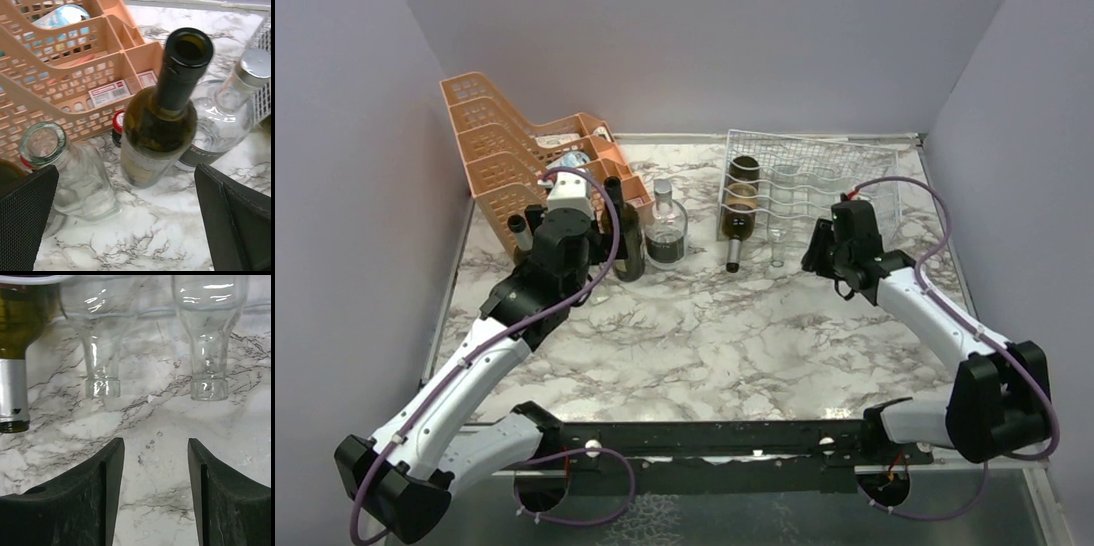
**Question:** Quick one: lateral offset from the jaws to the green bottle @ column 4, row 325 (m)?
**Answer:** 0.131 meters to the left

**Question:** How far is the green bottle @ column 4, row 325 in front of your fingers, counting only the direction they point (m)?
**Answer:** 0.106 meters

